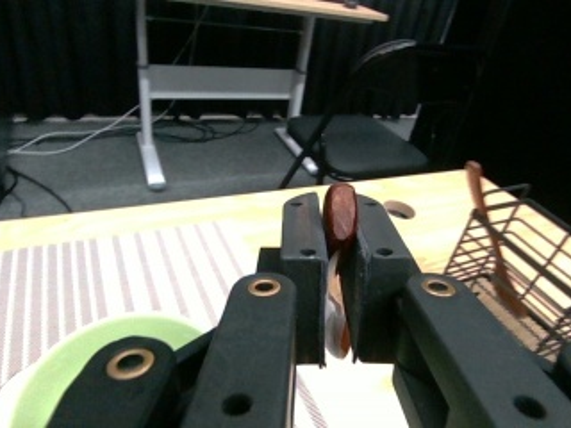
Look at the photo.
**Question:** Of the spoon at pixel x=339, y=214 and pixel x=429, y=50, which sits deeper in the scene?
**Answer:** Pixel x=429, y=50.

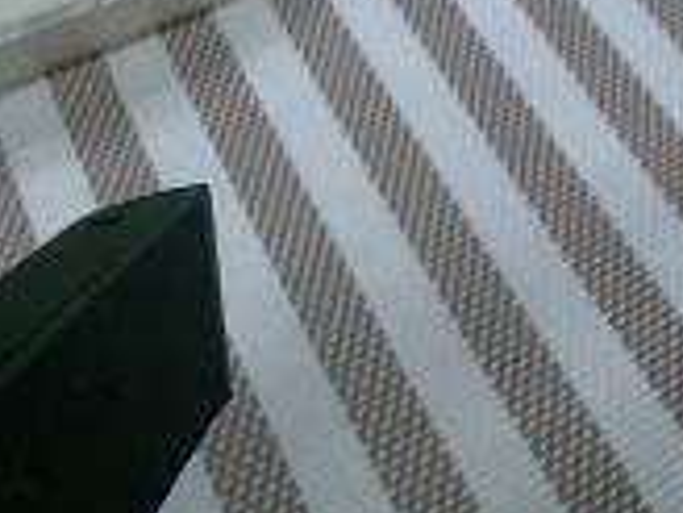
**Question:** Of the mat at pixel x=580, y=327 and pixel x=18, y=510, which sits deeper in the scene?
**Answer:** The mat at pixel x=580, y=327.

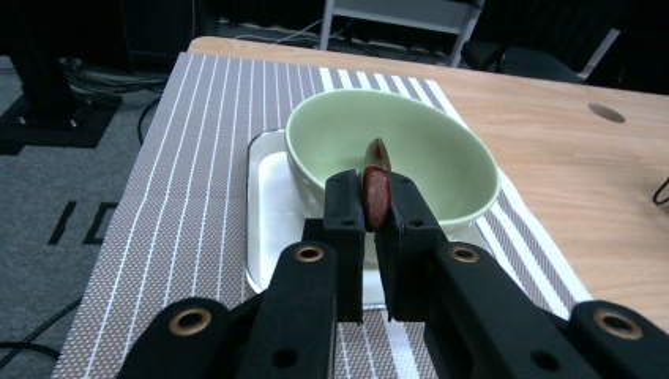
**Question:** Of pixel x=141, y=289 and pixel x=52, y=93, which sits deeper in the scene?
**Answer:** Pixel x=52, y=93.

